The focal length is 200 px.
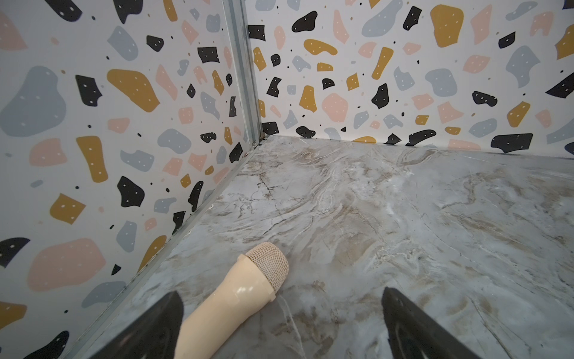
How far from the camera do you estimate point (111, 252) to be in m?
0.253

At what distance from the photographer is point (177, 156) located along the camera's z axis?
329 millimetres

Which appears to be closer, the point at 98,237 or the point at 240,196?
the point at 98,237

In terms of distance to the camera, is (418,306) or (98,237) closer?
(418,306)

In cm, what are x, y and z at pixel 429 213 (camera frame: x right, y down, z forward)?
(19.4, 3.4, 26.8)

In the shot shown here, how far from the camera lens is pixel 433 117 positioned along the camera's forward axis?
400 millimetres

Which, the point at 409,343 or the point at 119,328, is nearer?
the point at 409,343

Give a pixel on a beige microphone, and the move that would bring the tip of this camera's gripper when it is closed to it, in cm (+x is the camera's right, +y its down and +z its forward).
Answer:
(239, 295), offset (-3.7, 3.4, 7.2)

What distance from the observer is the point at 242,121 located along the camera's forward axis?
1.595 feet

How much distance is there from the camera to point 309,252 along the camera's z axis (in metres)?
0.238

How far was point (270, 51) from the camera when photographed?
0.425 meters

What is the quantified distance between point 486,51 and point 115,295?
2.121 feet

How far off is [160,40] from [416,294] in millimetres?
424

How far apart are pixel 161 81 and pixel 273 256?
0.923ft

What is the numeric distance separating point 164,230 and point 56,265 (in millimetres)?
123

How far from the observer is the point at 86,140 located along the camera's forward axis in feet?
0.718

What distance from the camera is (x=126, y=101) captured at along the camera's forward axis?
25.1 centimetres

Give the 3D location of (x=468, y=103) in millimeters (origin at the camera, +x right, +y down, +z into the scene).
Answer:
(340, -143, 371)
